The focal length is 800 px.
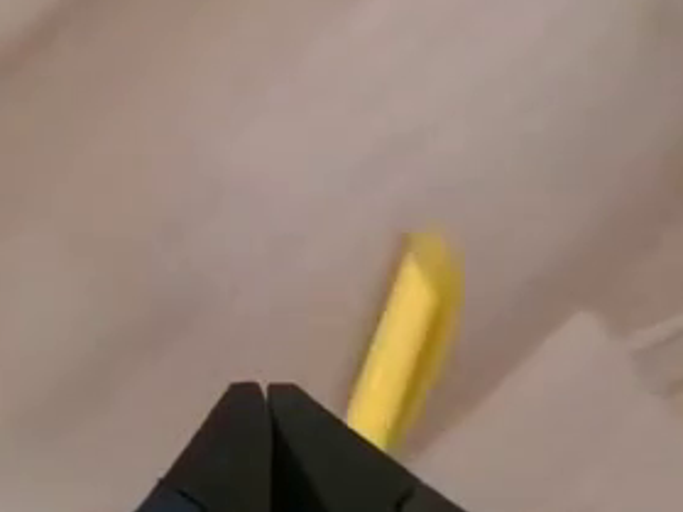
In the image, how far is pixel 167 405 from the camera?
18.1 centimetres

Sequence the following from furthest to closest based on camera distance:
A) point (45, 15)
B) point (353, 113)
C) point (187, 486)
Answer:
point (353, 113)
point (45, 15)
point (187, 486)

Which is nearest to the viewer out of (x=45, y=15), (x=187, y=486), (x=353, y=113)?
(x=187, y=486)

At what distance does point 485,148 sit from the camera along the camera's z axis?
202 millimetres

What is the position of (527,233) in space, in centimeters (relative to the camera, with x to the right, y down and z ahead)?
(4.4, -0.5, 20.6)

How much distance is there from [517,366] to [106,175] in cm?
11.1

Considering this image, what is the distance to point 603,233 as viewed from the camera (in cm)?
21.2

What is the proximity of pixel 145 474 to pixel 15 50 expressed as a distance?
0.334 feet

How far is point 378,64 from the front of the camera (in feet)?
0.64

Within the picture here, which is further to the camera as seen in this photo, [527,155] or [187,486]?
[527,155]

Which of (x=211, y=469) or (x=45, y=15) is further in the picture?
(x=45, y=15)

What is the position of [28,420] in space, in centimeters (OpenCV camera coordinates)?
(-7.2, 3.8, 17.2)

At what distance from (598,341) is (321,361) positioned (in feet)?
0.23

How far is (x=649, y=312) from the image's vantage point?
0.22m

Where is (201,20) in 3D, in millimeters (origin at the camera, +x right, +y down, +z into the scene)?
(-32, -54, 182)

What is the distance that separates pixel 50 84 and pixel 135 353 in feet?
0.21

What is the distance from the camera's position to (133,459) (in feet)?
0.59

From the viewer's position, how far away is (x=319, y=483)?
2.98 inches

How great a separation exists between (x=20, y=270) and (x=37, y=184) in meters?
0.02

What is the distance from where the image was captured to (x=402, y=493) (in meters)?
0.07

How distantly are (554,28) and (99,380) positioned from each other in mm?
139

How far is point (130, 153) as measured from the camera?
0.583 ft

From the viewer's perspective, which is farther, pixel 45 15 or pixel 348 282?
pixel 348 282
